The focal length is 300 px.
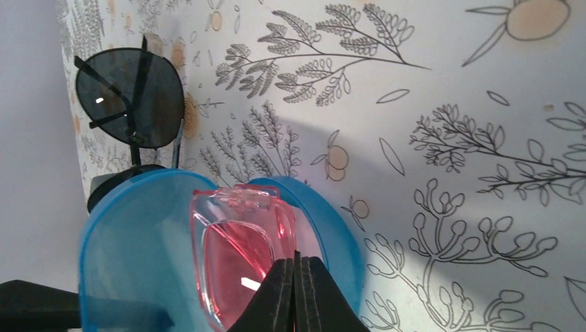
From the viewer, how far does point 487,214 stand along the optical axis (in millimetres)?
79

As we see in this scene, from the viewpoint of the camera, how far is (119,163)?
31.8 centimetres

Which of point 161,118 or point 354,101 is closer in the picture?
point 354,101

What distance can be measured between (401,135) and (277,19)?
7.1 centimetres

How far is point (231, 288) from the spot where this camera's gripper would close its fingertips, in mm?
33

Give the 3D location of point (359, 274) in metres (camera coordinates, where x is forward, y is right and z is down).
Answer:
(0.112, 0.025, 0.040)

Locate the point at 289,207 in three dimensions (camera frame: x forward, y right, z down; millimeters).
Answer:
(107, -2, 14)

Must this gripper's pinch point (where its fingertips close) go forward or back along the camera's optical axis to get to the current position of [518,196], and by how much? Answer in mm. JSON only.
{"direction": "back", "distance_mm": 22}

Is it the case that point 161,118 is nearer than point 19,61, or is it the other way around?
point 161,118

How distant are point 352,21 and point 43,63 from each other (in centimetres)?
56.3

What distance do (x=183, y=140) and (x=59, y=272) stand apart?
21.10 inches

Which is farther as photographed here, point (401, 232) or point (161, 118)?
point (161, 118)

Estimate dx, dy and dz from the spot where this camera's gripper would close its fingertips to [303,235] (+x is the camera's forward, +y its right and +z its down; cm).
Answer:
(1.1, 0.1, -1.0)

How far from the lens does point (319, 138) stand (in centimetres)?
11.5

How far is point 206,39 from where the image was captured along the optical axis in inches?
6.26

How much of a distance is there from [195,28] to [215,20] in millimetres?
22

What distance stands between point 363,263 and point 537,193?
0.195 ft

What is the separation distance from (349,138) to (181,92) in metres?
0.125

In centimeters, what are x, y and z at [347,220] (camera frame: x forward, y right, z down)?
(11.2, 2.0, 2.0)

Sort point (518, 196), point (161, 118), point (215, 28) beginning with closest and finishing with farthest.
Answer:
point (518, 196) < point (215, 28) < point (161, 118)

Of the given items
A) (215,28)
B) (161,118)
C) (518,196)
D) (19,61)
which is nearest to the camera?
(518,196)

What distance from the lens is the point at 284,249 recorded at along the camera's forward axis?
10.5 cm

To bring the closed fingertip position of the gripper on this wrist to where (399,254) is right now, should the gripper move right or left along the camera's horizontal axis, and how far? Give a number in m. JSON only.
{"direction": "right", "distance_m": 0.033}

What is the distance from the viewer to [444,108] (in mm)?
82

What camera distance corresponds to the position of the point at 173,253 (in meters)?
0.114

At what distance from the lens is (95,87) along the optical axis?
6.49 inches

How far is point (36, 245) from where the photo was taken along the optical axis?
0.505m
